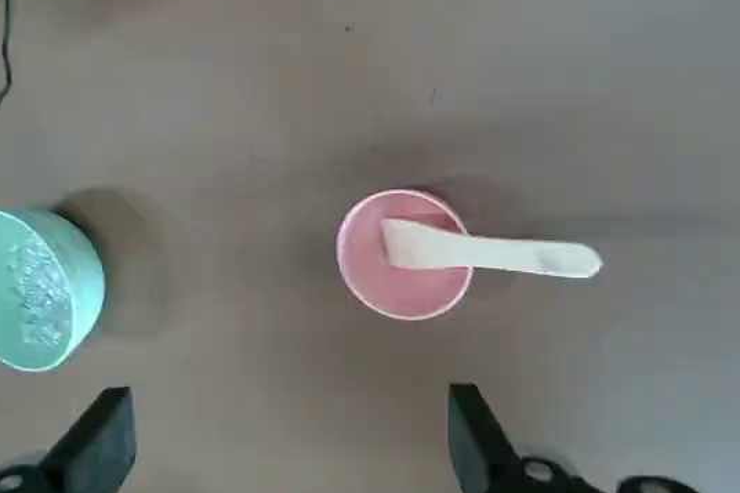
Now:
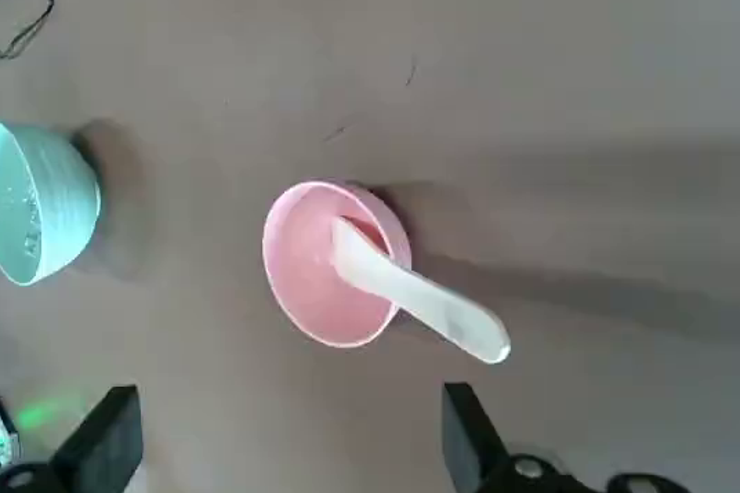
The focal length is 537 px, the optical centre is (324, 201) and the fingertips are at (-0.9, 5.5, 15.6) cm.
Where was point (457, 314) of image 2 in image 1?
[548, 254]
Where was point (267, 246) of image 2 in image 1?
[342, 254]
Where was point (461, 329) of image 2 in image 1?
[554, 263]
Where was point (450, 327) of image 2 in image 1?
[543, 265]
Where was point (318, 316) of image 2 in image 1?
[394, 301]
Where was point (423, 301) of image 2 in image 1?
[511, 254]
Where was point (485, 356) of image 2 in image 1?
[580, 274]
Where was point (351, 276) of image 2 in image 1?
[419, 261]
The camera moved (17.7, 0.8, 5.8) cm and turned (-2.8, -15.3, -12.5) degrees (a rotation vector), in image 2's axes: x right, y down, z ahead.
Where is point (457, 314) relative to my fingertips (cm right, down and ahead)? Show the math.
Match in image 1: (548, 254)
Lens distortion: small
Corrected for the turn = (548, 254) rotated by (2.8, 15.3, 12.5) degrees = (721, 306)
Disparity in x = 721 - 457 = 264 px
Pixels from centre = 721 - 324 = 397 px
Depth = (focal length × move right - pixels from centre × move ahead) / disparity = (537 × 17.7 - 397 × 5.8) / 264 = (9504.9 - 2302.6) / 264 = 7202.3 / 264 = 27.3 cm
Right of the camera = (x - centre x) × depth / focal length = (457 - 324) × 27.3 / 537 = 6.8 cm
Down from the camera = (y - centre y) × depth / focal length = (314 - 201) × 27.3 / 537 = 5.7 cm
From the fingertips = (right, down, depth) - fingertips = (6.8, 5.7, 27.3) - (-0.9, 5.5, 15.6) = (7.7, 0.2, 11.7) cm
Would the fingertips close on that exact spot? no
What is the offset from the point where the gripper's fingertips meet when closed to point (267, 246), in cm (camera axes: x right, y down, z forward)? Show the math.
Match in image 1: (342, 254)
Lens distortion: small
Corrected for the turn = (342, 254) rotated by (2.8, 15.3, 12.5) degrees = (479, 248)
Disparity in x = 479 - 267 = 212 px
Pixels from centre = 479 - 324 = 155 px
Depth = (focal length × move right - pixels from centre × move ahead) / disparity = (537 × 17.7 - 155 × 5.8) / 212 = (9504.9 - 899) / 212 = 8605.9 / 212 = 40.6 cm
Right of the camera = (x - centre x) × depth / focal length = (267 - 324) × 40.6 / 537 = -4.3 cm
Down from the camera = (y - centre y) × depth / focal length = (246 - 201) × 40.6 / 537 = 3.4 cm
From the fingertips = (right, down, depth) - fingertips = (-4.3, 3.4, 40.6) - (-0.9, 5.5, 15.6) = (-3.4, -2.1, 25.0) cm
Would the fingertips close on that exact spot? no
